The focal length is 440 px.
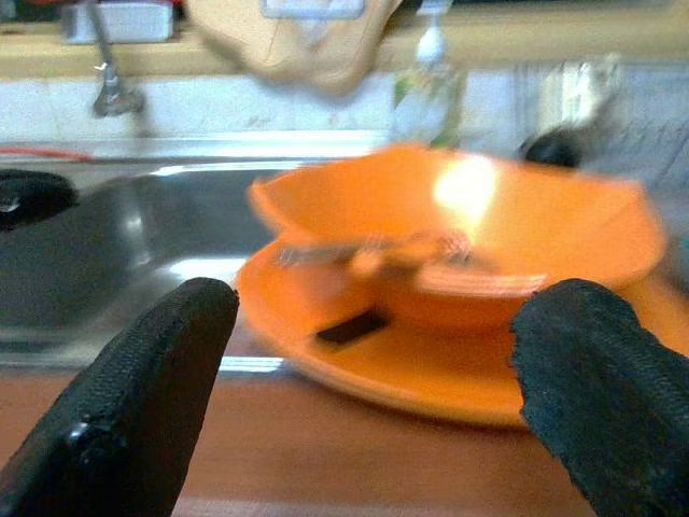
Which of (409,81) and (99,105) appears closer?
(409,81)

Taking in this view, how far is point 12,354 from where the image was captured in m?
0.216

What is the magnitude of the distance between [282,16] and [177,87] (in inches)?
7.97

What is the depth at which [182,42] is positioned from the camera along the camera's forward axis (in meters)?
0.635

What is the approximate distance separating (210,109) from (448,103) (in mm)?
355

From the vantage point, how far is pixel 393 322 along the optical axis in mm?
218

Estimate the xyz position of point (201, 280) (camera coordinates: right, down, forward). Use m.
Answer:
(-0.031, 0.006, 0.096)

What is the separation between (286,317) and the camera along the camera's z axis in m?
0.212

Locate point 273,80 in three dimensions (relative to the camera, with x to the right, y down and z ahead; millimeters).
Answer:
(-98, -243, 603)

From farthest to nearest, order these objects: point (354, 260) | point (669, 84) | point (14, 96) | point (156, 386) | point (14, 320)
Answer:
1. point (14, 96)
2. point (669, 84)
3. point (14, 320)
4. point (354, 260)
5. point (156, 386)

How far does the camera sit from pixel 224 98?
0.630m

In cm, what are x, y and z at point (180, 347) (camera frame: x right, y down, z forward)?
(-2.8, 1.6, 7.4)

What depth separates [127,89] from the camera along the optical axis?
1.983ft

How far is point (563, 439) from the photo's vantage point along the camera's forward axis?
0.078 m

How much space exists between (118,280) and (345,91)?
39.3cm

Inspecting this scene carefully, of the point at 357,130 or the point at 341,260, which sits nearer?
the point at 341,260

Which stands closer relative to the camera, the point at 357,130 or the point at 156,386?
the point at 156,386

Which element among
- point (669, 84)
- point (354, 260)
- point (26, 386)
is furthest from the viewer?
point (669, 84)

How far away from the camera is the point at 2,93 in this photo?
25.57 inches

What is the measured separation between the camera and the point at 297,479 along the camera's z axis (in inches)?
5.97

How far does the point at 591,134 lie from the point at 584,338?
0.488 m

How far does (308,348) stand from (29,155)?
678mm

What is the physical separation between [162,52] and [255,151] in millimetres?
198
